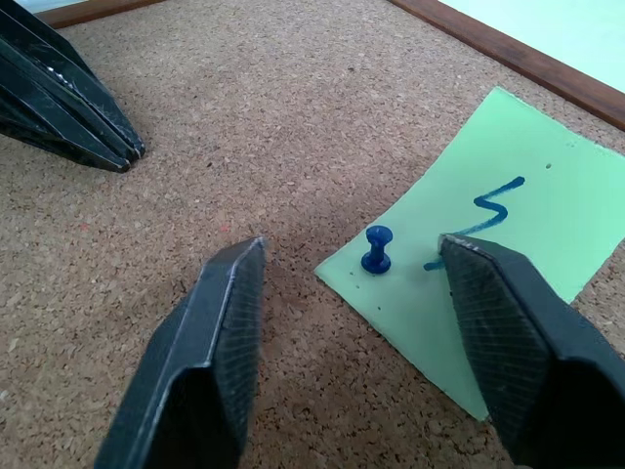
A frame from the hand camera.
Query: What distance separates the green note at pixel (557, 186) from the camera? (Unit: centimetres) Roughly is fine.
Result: 12 centimetres
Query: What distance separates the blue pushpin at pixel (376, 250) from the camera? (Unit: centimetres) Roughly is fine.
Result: 10 centimetres
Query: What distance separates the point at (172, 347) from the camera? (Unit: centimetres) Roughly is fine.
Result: 7 centimetres
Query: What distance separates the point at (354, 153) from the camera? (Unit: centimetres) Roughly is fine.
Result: 13 centimetres
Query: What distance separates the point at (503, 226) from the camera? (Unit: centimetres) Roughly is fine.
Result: 11 centimetres
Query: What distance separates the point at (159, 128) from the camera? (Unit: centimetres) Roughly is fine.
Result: 14 centimetres
